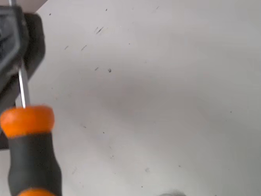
<question>Tell me the distance between the camera and the surface at (141, 46). Report lengths in cm. A rough figure will do. Format: JSON</question>
<answer>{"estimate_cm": 38}</answer>
<question>I'd like the distance from the camera to the surface at (113, 68). Report lengths in cm. A rough figure will do. Format: JSON</question>
<answer>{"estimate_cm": 38}</answer>
<question>i need the depth for the surface at (7, 96)
Report lengths in cm. A rough figure will do. Format: JSON</question>
<answer>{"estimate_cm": 10}</answer>
<question>Distance of the surface at (206, 134) relative to the surface at (7, 96) (cm)? A rough figure will do. Format: JSON</question>
<answer>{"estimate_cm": 21}</answer>
<question>Depth estimate for the surface at (206, 134), please. Report lengths in cm. A rough figure will do. Format: JSON</question>
<answer>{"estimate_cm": 27}</answer>
<question>For this photo, is the surface at (41, 115) or the surface at (189, 168) closer to the camera? Format: JSON</question>
<answer>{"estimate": "surface at (41, 115)"}</answer>
<question>Camera distance of the surface at (219, 154) (cm)? A rough figure will do. Format: JSON</question>
<answer>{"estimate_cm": 25}</answer>
